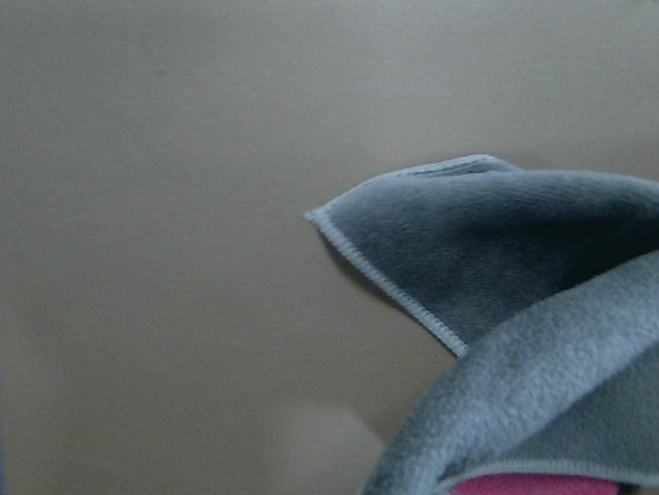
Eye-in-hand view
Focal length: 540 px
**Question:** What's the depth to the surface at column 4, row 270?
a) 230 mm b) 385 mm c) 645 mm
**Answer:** a)

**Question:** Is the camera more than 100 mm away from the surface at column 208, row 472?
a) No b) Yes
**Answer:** b)

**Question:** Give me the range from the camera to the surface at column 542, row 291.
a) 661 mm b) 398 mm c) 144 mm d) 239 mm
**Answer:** d)

